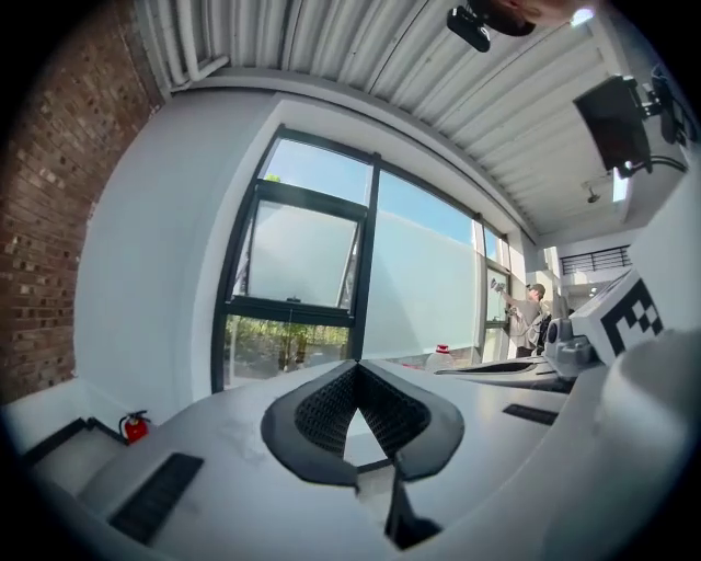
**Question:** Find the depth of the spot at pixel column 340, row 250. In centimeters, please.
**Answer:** It's roughly 140.4 cm from the lens.

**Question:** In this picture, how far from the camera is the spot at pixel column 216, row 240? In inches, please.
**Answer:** It's roughly 29.5 in from the lens.

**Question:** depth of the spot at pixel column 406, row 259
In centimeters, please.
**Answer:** Its depth is about 145.8 cm.

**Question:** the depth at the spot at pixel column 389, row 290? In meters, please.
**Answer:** Approximately 1.361 m.

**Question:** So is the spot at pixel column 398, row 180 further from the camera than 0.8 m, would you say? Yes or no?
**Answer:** Yes.

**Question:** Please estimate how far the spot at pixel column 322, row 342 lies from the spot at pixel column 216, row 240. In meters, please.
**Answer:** Somewhere around 0.988 m.

